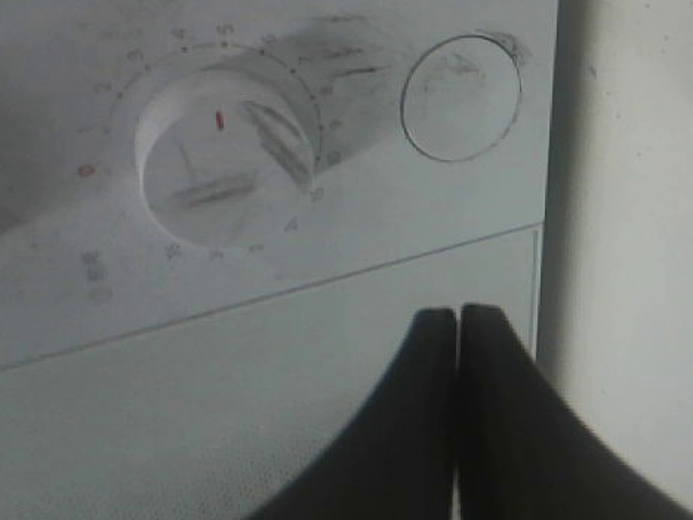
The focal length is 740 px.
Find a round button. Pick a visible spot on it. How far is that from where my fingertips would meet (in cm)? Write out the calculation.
Where the fingertips would meet: at (454, 361), depth: about 12.0 cm
Round button: at (459, 102), depth: about 19.8 cm
Forward = object depth - fingertip depth = 19.8 - 12.0 = 7.8 cm
Right of the fingertips: about 0.1 cm
Down from the fingertips: about -4.9 cm
Straight-line distance = sqrt(forward^2 + right^2 + down^2) = sqrt(7.8^2 + 0.1^2 + (-4.9)^2) = 9.2 cm
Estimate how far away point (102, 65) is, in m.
0.158
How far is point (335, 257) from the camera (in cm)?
20.2
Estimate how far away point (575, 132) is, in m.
0.230
